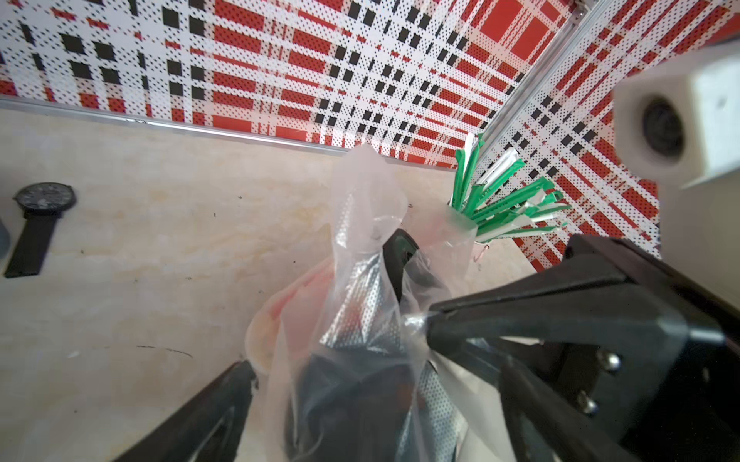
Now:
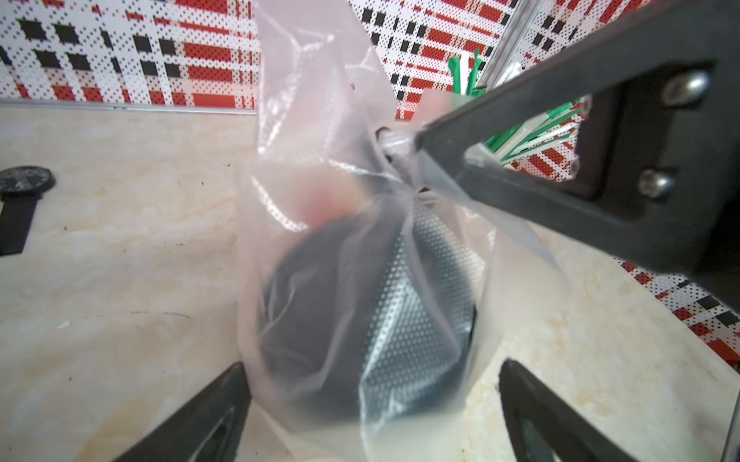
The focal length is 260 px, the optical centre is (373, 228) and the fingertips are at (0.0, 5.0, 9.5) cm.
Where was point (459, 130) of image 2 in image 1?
[461, 328]
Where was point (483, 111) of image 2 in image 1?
[478, 323]
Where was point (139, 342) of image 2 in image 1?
[142, 378]
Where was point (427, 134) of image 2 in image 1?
[437, 321]
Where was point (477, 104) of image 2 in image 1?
[474, 307]
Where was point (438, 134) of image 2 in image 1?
[446, 325]
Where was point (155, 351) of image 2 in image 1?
[157, 389]
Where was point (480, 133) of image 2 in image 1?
[477, 333]
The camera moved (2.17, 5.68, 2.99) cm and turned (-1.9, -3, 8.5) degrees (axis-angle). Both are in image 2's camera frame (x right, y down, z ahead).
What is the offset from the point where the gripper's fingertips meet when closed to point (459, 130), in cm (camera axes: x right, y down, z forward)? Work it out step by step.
Match in image 1: (461, 328)
Lens distortion: small, but non-square pixels can throw off triangulation
Depth by eye ~ 8.1 cm
Right of the camera ~ 2.7 cm
Down from the camera ~ -2.9 cm
Offset = (right, down, depth) - fingertips = (2.7, -2.9, 8.1) - (0.0, 5.0, 9.5) = (2.7, -7.9, -1.4) cm
If I closed now, would that point be between the fingertips? no
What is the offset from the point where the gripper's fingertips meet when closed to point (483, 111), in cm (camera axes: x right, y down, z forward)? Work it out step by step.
Match in image 1: (478, 323)
Lens distortion: small
With the camera's turn undone = (478, 323) rotated by (1.9, 3, -8.5) degrees = (505, 298)
Parallax in y = 298 - 111 = 187 px
Pixels from centre = 298 - 228 = 70 px
Depth = (focal length * move down - pixels from centre * move ahead) / parallax = (260 * 5.68 - 70 * 2.99) / 187 = (1476.8 - 209.3) / 187 = 1267.5 / 187 = 6.8 cm
Right of the camera ~ 2.9 cm
Down from the camera ~ -2.9 cm
Offset = (right, down, depth) - fingertips = (2.9, -2.9, 6.8) - (0.0, 5.0, 9.5) = (2.9, -7.9, -2.7) cm
If I closed now, would that point be between the fingertips? no
